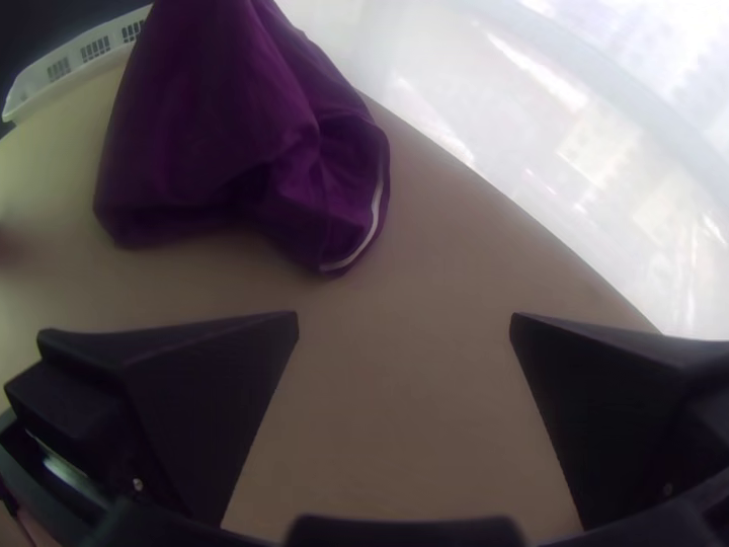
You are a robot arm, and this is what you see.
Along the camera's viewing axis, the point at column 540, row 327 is 0.09 m out.
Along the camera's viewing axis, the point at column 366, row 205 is 0.37 m out.
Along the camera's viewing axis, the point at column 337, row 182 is 0.37 m out.
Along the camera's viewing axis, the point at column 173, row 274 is 0.32 m out.
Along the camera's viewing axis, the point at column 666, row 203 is 0.44 m out.
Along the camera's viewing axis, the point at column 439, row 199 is 0.42 m out.
